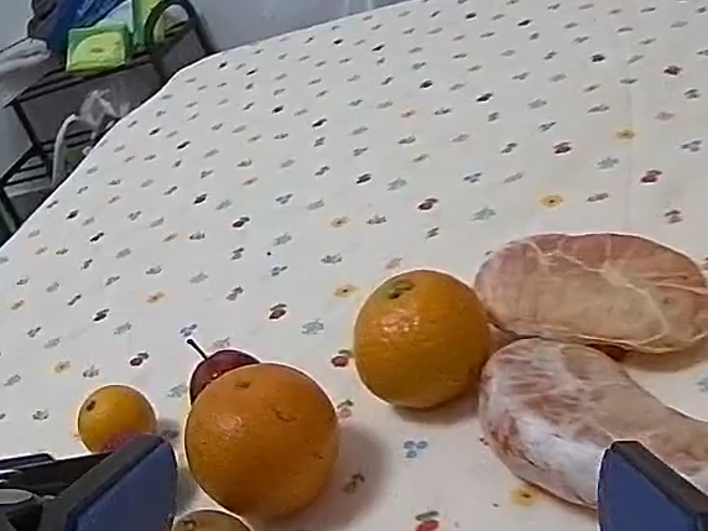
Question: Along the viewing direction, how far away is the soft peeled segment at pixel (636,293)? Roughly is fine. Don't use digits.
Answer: Two hundred forty-five millimetres.

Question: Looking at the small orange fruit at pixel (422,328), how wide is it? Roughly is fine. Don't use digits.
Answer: Thirty-eight millimetres.

